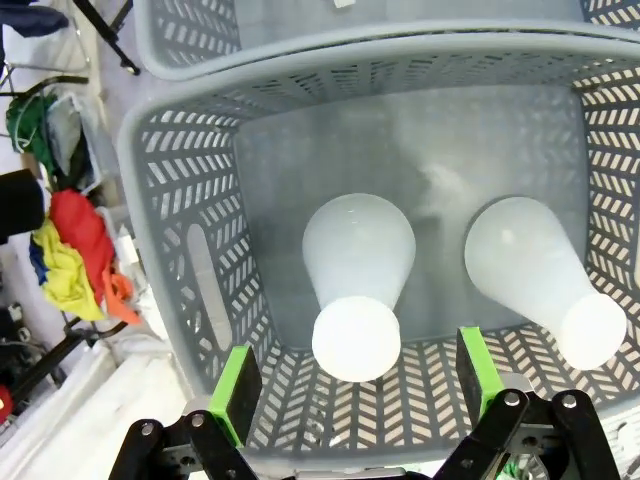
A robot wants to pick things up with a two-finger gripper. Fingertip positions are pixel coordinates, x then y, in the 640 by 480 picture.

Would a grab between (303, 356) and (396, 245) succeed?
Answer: Yes

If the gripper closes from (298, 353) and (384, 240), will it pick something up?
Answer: Yes

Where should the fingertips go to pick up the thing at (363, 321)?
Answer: [[305, 278], [412, 341]]

